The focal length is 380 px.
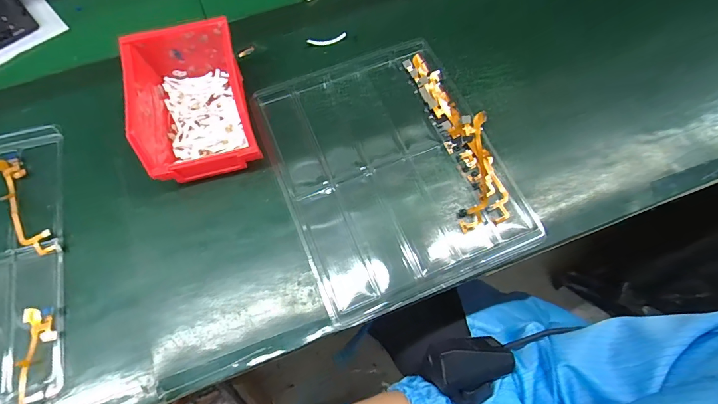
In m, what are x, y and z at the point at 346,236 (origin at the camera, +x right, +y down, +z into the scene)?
(-0.012, 0.034, 0.372)

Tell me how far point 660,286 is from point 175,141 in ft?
3.56

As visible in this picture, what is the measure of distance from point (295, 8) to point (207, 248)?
0.33 m

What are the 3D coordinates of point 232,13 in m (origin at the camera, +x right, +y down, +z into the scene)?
(-0.168, -0.249, 0.502)

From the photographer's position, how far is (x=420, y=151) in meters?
0.41

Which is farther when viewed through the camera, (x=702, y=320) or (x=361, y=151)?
(x=361, y=151)

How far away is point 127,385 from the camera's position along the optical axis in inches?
12.73

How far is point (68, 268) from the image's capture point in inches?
14.26

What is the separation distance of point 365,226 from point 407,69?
202 mm

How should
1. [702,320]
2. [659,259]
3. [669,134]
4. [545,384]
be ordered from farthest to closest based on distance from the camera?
[659,259] → [669,134] → [545,384] → [702,320]

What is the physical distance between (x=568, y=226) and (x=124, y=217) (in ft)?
1.49

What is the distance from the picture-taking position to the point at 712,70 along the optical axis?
370mm

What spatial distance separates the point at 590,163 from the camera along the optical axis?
40.7 cm

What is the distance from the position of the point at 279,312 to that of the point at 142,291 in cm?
13.1

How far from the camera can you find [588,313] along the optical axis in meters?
1.09

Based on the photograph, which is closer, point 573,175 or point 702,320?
point 702,320

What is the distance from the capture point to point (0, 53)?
47.5cm

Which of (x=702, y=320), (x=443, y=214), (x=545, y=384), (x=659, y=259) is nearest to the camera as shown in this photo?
(x=702, y=320)

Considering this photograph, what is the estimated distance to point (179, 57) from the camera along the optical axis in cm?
40.5

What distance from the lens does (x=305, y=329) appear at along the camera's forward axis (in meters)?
0.35

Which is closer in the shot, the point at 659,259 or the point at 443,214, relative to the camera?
the point at 443,214

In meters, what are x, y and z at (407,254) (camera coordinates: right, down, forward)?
(0.046, 0.051, 0.364)

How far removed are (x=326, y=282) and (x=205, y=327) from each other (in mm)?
116
